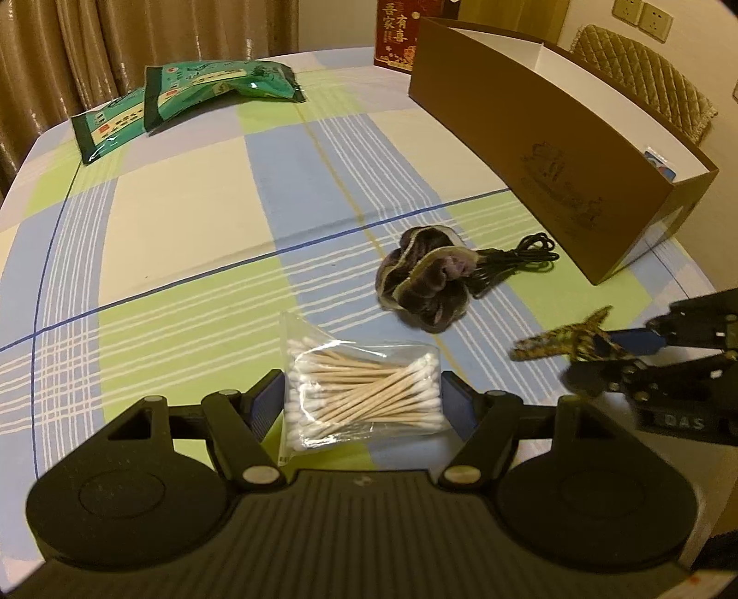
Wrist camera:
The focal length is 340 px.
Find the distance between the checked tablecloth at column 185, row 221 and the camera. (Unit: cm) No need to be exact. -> 25
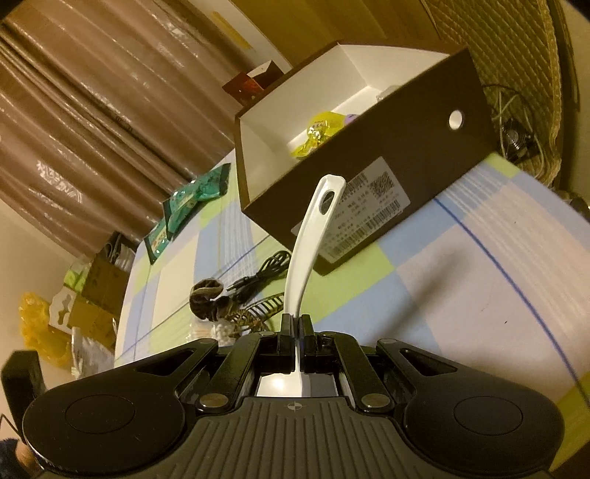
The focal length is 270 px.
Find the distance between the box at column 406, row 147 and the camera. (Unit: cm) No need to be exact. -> 20
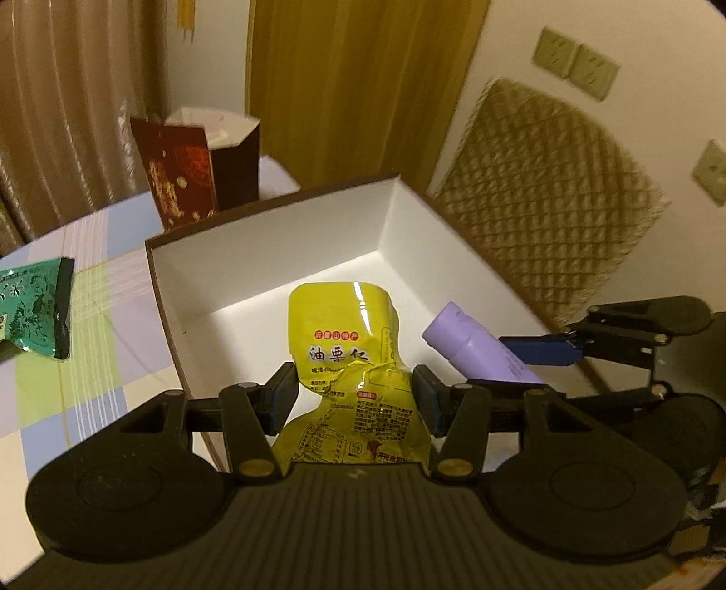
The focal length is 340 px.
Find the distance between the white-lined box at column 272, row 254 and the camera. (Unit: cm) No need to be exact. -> 31
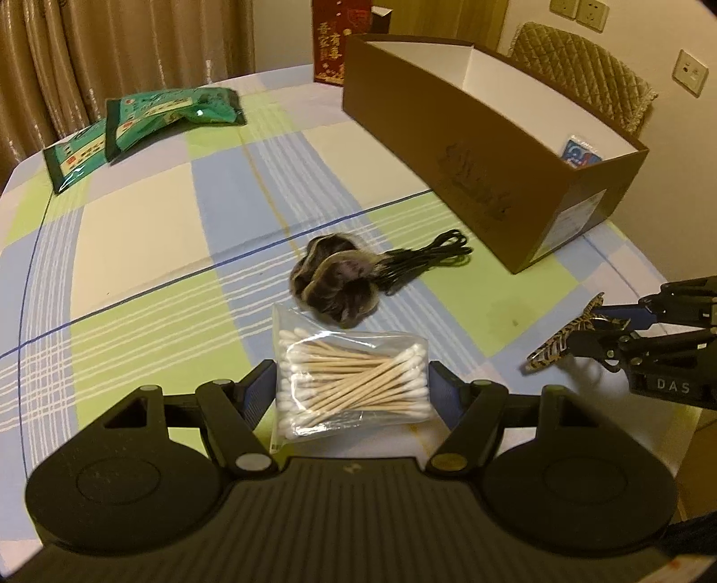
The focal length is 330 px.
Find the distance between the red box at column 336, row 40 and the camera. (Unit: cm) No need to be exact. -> 43
